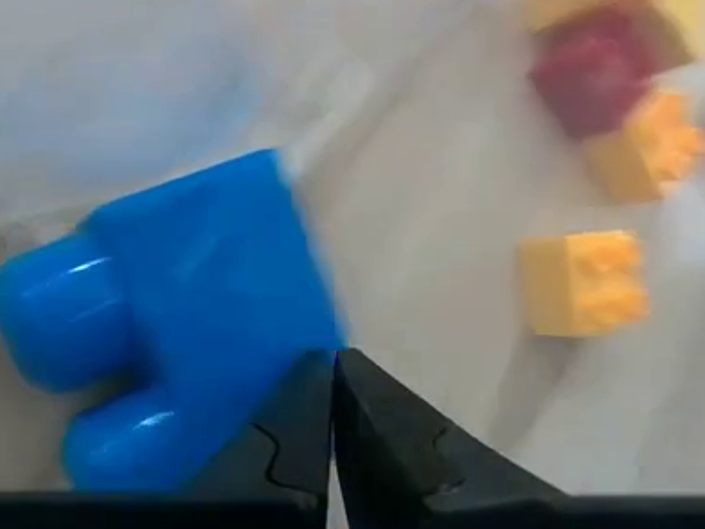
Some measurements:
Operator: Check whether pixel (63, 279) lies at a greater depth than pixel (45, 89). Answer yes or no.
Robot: No.
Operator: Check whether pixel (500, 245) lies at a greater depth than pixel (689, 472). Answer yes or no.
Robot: No.
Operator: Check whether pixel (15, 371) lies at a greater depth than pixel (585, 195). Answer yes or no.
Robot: No.
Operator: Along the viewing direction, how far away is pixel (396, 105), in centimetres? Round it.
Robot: 18 cm or so.
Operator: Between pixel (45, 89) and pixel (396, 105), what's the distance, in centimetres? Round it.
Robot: Straight line: 10 cm.
